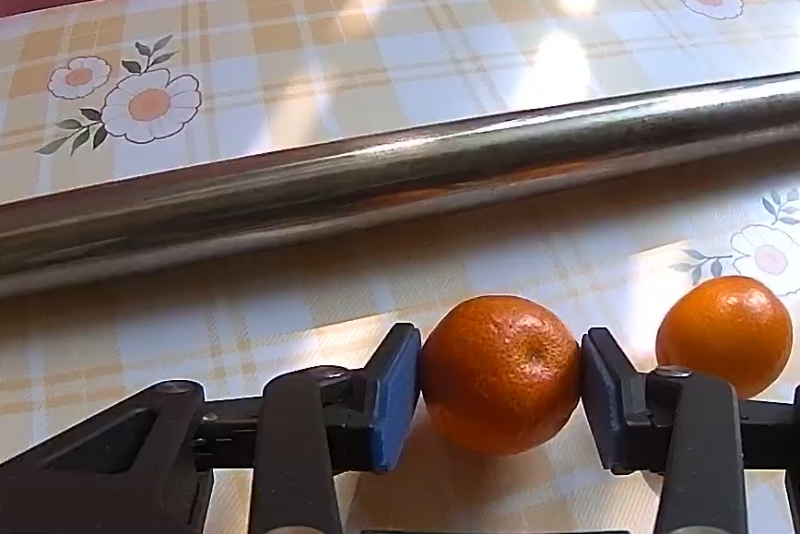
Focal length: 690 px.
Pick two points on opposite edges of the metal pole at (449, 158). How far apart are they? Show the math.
True size ~ 2.6 cm
Edge pixels: (443, 123), (459, 209)
Size in the image = sqrt((459 - 443)**2 + (209 - 123)**2) = 87 px
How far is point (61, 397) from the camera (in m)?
0.153
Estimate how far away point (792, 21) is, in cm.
33.8
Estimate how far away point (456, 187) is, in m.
0.201
